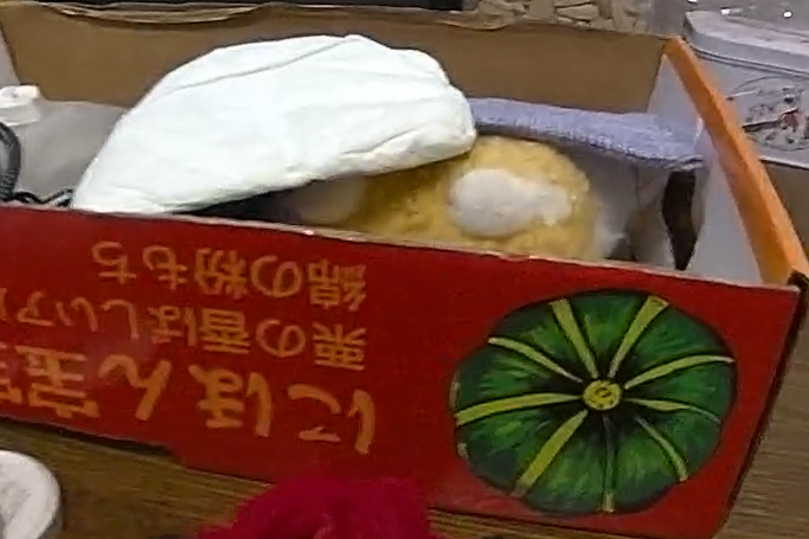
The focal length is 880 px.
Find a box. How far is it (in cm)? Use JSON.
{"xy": [244, 350], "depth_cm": 18.7}
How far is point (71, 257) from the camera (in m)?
0.18
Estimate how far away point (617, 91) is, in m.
0.35
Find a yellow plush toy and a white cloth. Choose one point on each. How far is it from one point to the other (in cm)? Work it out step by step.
Yellow plush toy: at (507, 194), depth ~ 22.7 cm
White cloth: at (283, 114), depth ~ 23.7 cm
Difference across the image ~ 6.4 cm
Depth difference = 23.7 - 22.7 = 1.0 cm
Total distance = sqrt(difference across the image**2 + depth difference**2) = sqrt(6.4**2 + 1.0**2) = 6.5 cm
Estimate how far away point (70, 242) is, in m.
0.18
